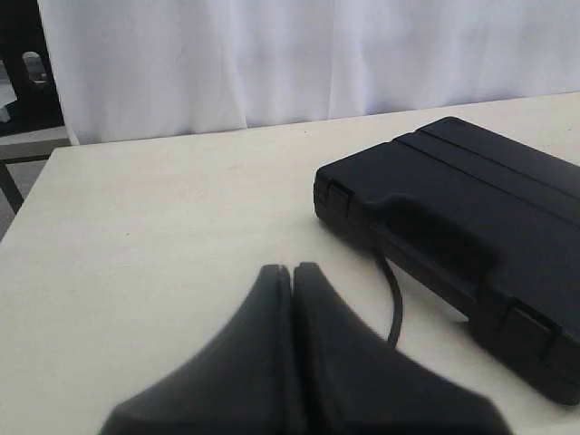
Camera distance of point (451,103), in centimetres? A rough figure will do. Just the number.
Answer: 73
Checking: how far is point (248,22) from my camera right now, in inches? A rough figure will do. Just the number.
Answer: 24
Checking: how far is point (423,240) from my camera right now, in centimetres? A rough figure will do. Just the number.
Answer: 37
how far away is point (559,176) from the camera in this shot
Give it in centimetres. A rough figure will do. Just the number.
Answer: 42
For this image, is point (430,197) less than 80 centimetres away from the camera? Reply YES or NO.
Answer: YES.
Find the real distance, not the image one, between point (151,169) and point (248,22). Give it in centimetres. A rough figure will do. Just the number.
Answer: 24
